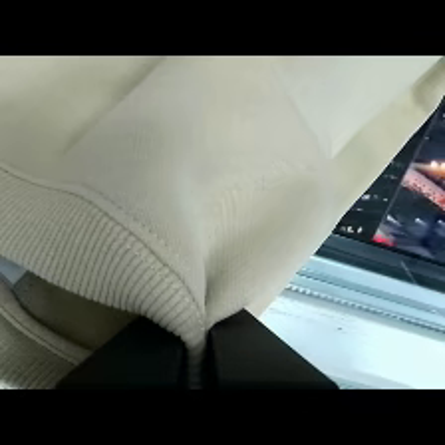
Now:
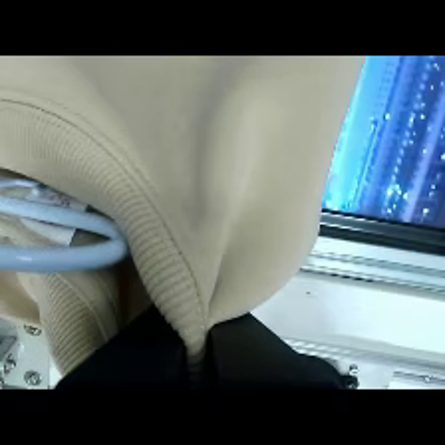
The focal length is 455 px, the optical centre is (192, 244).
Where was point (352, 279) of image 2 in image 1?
[388, 318]
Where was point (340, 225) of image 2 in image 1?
[390, 262]
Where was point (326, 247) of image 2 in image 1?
[369, 283]
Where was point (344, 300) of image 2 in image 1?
[375, 339]
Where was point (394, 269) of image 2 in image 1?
[435, 313]
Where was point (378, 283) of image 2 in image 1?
[415, 325]
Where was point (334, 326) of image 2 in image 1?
[358, 363]
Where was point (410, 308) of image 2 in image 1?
[441, 354]
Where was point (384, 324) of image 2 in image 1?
[410, 367]
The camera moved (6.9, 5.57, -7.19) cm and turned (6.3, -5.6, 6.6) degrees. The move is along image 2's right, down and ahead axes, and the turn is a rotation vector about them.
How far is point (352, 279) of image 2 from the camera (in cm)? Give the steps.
Match in image 1: (388, 318)
Lens distortion: small
Without the rotation = (388, 318) rotated by (-6.3, 5.6, -6.6) degrees = (459, 348)
Shift in x = 459 - 352 = 107 px
Pixels from centre = 459 - 192 = 267 px
Depth = (focal length * move right - pixels from centre * move ahead) / shift = (455 * 6.9 - 267 * (-7.19)) / 107 = (3139.5 - (-1919.73)) / 107 = 5059.23 / 107 = 47.3 cm
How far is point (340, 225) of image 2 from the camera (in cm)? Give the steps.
Match in image 1: (390, 262)
Lens distortion: small
Without the rotation = (390, 262) rotated by (-6.3, 5.6, -6.6) degrees = (451, 288)
Shift in x = 451 - 340 = 111 px
Pixels from centre = 451 - 192 = 259 px
Depth = (focal length * move right - pixels from centre * move ahead) / shift = (455 * 6.9 - 259 * (-7.19)) / 111 = (3139.5 - (-1862.21)) / 111 = 5001.71 / 111 = 45.1 cm
